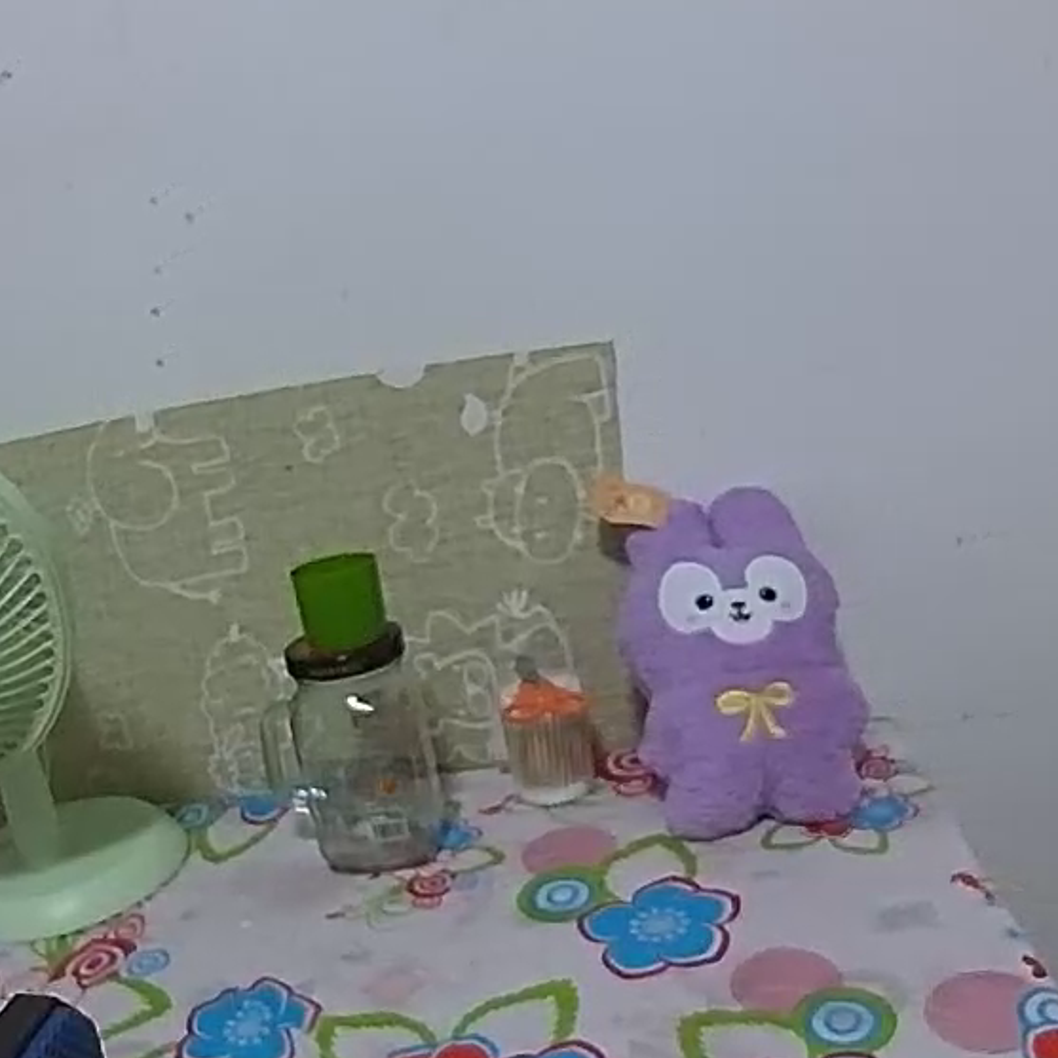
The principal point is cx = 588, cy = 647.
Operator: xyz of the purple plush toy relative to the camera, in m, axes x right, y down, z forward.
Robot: (0.102, 0.024, 0.678)
